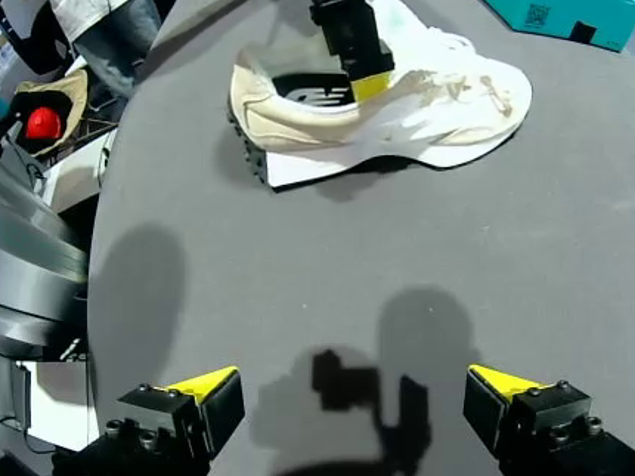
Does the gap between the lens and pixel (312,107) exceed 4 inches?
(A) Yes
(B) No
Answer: A
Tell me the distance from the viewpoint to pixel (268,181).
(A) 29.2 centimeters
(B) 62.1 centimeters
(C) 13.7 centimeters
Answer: A
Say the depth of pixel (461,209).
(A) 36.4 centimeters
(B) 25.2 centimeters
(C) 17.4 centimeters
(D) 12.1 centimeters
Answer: B
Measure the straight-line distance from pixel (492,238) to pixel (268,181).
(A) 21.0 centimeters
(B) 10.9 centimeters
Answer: A
